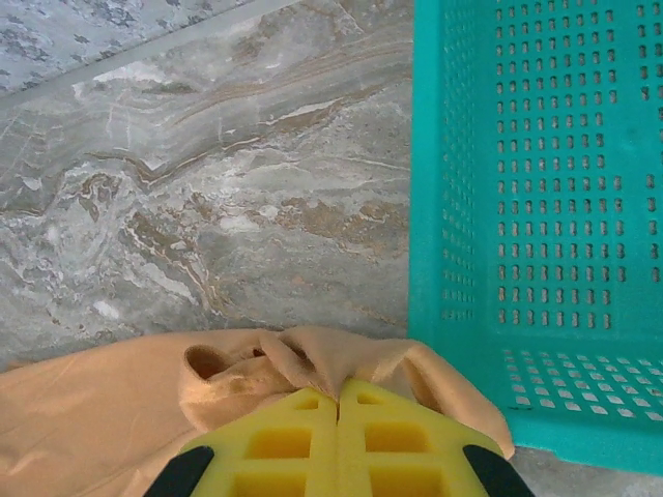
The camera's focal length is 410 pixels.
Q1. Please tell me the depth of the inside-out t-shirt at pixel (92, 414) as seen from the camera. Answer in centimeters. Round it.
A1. Maybe 35 cm.

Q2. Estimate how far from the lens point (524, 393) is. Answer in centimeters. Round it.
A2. That's 20 cm.

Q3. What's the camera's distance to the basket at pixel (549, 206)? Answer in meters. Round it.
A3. Looks like 0.28 m.

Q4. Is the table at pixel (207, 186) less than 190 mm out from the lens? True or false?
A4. False

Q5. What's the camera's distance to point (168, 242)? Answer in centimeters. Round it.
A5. 37 cm, roughly.

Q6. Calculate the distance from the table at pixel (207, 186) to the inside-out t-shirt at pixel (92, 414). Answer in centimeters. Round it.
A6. Looks like 22 cm.

